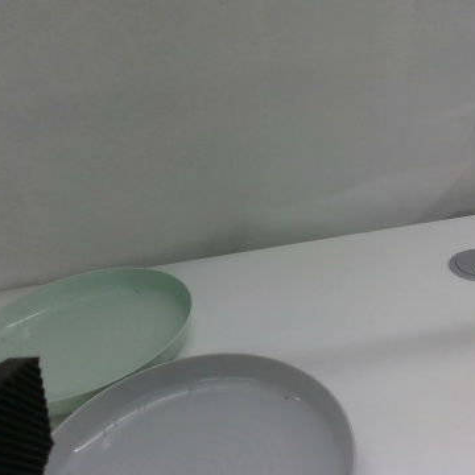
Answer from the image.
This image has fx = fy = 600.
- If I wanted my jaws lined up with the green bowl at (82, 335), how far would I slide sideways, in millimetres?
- Should be 160 millimetres to the left.
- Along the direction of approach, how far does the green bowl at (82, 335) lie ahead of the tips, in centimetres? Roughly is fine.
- 35 centimetres more.
